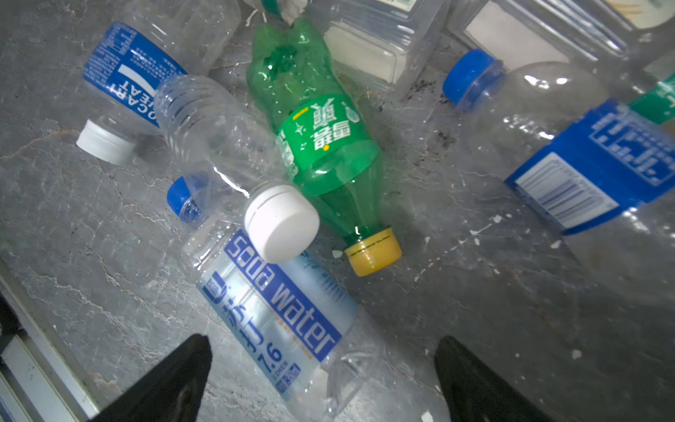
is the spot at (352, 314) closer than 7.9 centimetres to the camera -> No.
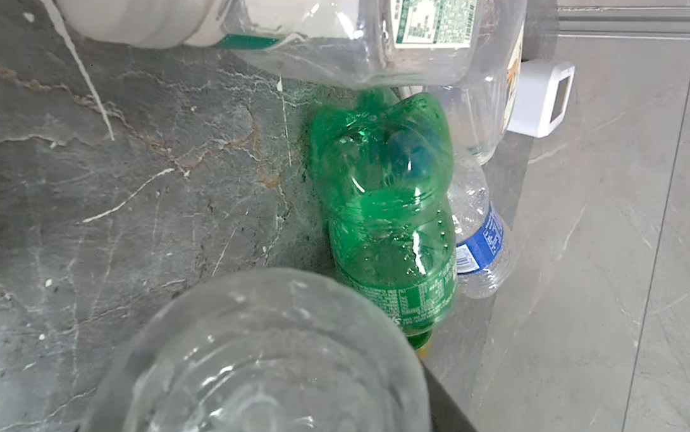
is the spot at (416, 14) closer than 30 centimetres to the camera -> Yes.
